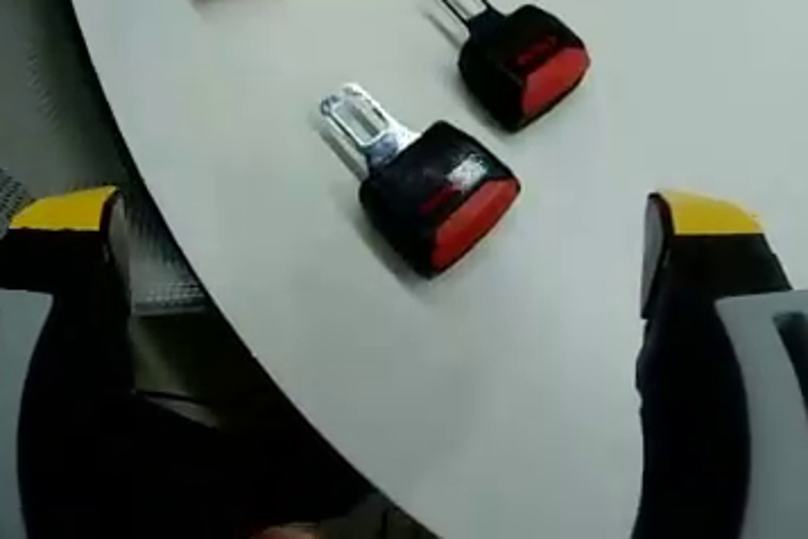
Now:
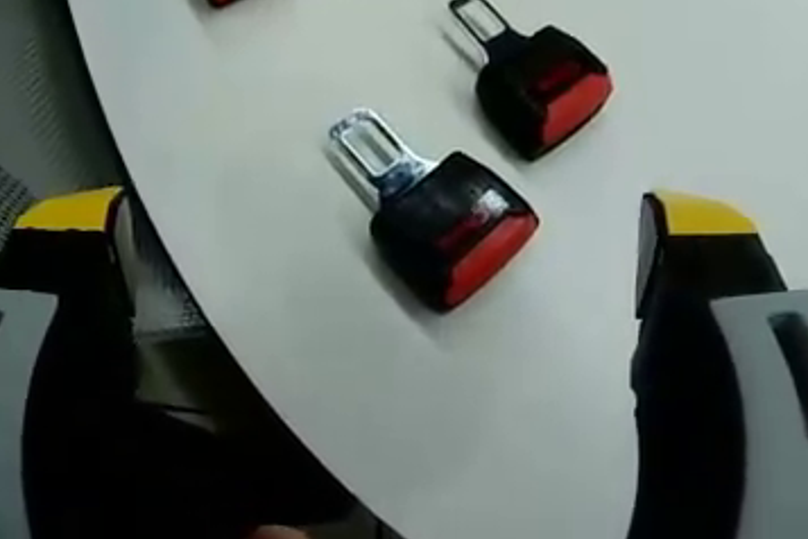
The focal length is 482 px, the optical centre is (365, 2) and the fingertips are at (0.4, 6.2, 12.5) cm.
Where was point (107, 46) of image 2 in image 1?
[107, 35]
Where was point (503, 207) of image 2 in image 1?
[484, 172]
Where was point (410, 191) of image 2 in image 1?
[396, 159]
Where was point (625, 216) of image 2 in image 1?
[610, 191]
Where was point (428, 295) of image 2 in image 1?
[415, 259]
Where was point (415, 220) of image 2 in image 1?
[401, 187]
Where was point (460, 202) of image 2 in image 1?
[443, 169]
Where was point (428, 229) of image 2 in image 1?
[414, 195]
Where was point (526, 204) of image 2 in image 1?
[507, 170]
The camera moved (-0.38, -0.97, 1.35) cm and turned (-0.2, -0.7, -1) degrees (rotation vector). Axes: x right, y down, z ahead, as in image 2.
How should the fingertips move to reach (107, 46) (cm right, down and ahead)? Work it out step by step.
Match in image 1: (107, 35)
Lens distortion: too large to triangulate
Estimated depth ≈ 24.5 cm
Right of the camera ≈ -14.7 cm
Down from the camera ≈ 2.5 cm
Offset = (right, down, depth) - fingertips = (-14.7, 2.5, 24.5) - (0.4, 6.2, 12.5) = (-15.1, -3.7, 12.0) cm
Is that point where the fingertips would close? no
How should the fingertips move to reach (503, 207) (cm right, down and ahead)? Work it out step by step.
Match in image 1: (484, 172)
Lens distortion: too large to triangulate
Estimated depth ≈ 16.4 cm
Right of the camera ≈ 5.2 cm
Down from the camera ≈ 7.7 cm
Offset = (right, down, depth) - fingertips = (5.2, 7.7, 16.4) - (0.4, 6.2, 12.5) = (4.8, 1.5, 3.9) cm
Is that point where the fingertips would close? no
